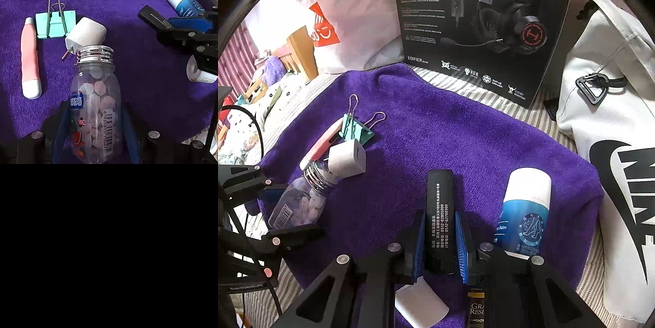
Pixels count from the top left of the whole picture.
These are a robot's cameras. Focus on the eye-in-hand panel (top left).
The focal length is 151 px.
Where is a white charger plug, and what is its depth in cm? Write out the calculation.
Position in the image: (86, 35)
Edges: (65, 41), (103, 26)
Size in the image = √((103 - 65)² + (41 - 26)²) = 41 px
Actual size ≈ 3.7 cm
Depth = focal length · actual size / size in the image = 151 · 3.7 / 41 = 13.6 cm
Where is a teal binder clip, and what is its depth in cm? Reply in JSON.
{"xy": [55, 23], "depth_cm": 14.4}
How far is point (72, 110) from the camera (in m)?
0.101
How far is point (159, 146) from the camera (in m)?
0.065
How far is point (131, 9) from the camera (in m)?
0.180
